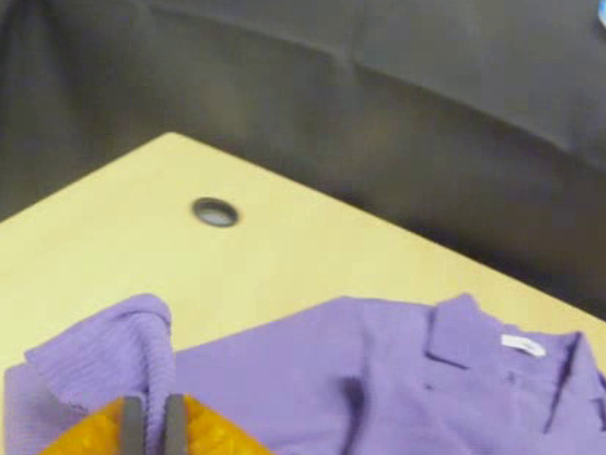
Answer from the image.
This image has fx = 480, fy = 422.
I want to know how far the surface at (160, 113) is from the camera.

Around 76.3cm.

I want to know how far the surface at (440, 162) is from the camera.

Around 62.5cm.

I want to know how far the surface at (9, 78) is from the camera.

Around 83.2cm.

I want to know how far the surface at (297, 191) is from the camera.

Around 63.3cm.

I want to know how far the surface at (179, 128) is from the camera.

Around 76.1cm.

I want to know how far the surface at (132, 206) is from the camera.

Around 48.1cm.

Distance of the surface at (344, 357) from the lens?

Around 36.1cm.

